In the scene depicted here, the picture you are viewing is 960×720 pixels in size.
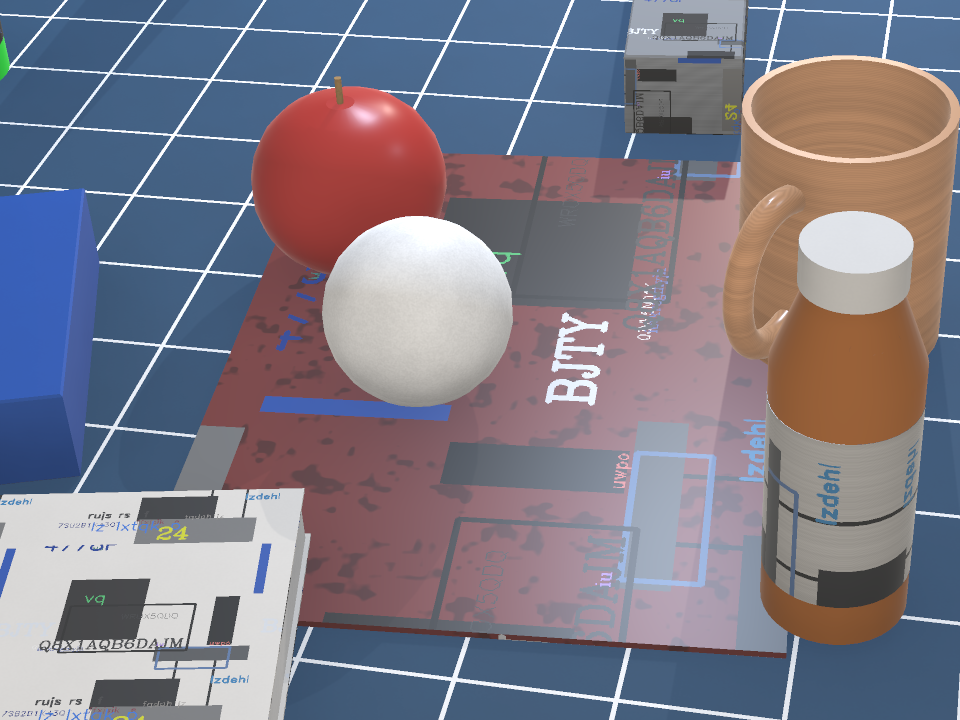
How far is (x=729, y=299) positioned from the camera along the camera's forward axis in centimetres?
64.8

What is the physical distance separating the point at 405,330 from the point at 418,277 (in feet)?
0.058

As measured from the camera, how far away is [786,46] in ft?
2.931

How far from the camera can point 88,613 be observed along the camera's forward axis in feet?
1.953

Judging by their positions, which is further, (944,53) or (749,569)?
(944,53)

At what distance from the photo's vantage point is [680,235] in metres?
0.774

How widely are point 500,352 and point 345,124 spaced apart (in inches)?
4.29

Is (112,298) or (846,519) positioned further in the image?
(112,298)

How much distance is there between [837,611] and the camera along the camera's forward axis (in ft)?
1.927

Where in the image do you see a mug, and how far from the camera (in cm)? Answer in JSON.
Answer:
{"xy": [816, 186], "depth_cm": 65.1}

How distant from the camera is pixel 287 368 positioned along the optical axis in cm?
72.0

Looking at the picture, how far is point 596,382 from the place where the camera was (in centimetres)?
70.3

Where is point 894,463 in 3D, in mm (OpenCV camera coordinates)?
(114, 28, 558)

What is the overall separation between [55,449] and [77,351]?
0.045 meters

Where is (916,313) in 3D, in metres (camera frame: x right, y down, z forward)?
(0.148, -0.016, 0.686)

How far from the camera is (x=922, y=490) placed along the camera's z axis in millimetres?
652

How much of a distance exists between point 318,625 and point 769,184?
20.5cm

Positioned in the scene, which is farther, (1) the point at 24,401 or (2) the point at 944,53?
(2) the point at 944,53
